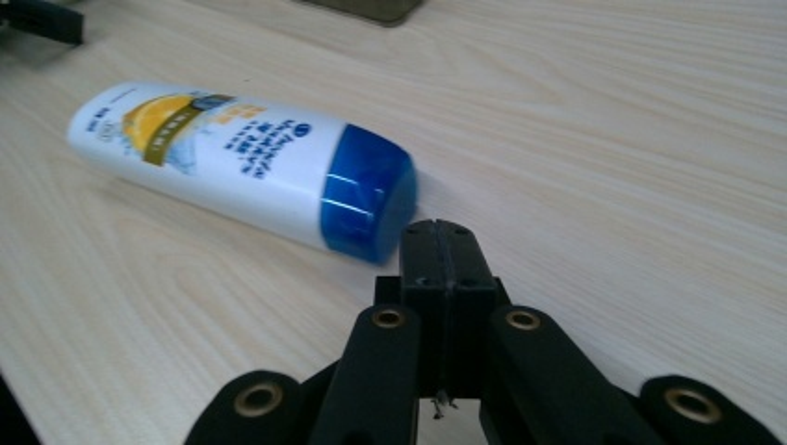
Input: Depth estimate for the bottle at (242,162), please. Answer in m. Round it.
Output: 0.16 metres
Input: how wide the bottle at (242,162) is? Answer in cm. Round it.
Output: 5 centimetres
